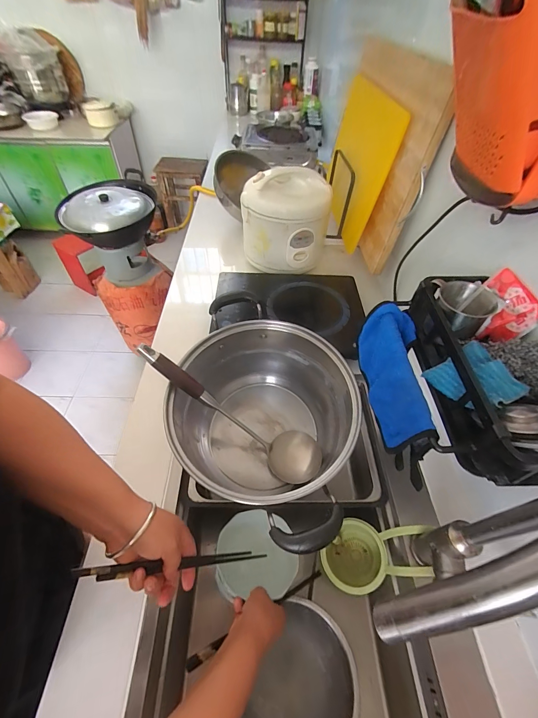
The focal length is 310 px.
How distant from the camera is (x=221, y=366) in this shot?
58.9 centimetres

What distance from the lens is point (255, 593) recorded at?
0.467m

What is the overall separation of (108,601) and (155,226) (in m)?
2.285

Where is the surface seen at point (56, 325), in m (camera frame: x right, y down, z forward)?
(-1.242, -0.194, 1.787)

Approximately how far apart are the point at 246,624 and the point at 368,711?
327 millimetres

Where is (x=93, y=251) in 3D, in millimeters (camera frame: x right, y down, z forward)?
(-964, -591, 1679)

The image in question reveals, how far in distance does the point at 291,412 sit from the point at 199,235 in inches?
46.63

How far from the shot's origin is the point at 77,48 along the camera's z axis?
6.217ft

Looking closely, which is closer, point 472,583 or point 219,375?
point 472,583

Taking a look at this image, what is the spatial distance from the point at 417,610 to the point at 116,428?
162.3 centimetres

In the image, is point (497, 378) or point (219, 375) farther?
point (219, 375)

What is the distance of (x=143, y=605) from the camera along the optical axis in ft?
1.349

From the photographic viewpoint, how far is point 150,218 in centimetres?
110.2

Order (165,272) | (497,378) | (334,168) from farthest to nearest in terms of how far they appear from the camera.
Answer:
(165,272), (334,168), (497,378)

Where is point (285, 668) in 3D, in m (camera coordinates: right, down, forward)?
(0.027, 0.505, 0.500)

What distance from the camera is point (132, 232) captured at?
109.0 centimetres

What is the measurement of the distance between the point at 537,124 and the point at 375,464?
20.24 inches

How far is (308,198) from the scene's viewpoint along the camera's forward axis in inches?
31.64

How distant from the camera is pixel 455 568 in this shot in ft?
1.265

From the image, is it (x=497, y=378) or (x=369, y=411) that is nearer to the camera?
(x=497, y=378)

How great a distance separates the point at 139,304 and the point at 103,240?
292mm

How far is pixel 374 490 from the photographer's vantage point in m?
0.539

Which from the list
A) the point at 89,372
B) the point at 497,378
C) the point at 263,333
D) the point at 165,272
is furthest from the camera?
the point at 89,372
